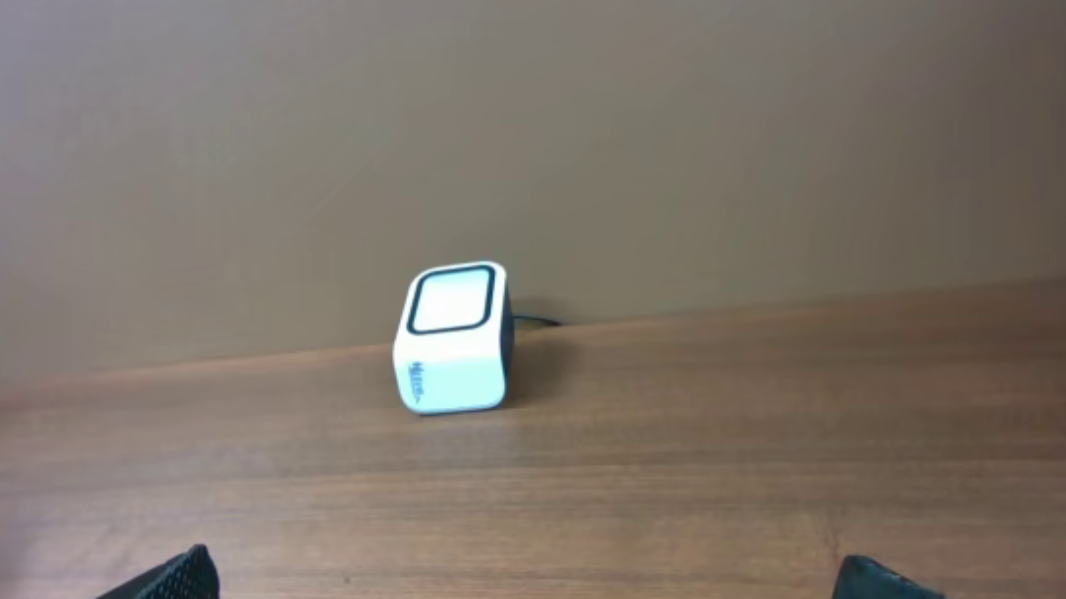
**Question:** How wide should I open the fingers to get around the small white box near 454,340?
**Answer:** 3.7in.

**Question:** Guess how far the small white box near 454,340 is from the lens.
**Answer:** 19.8in.

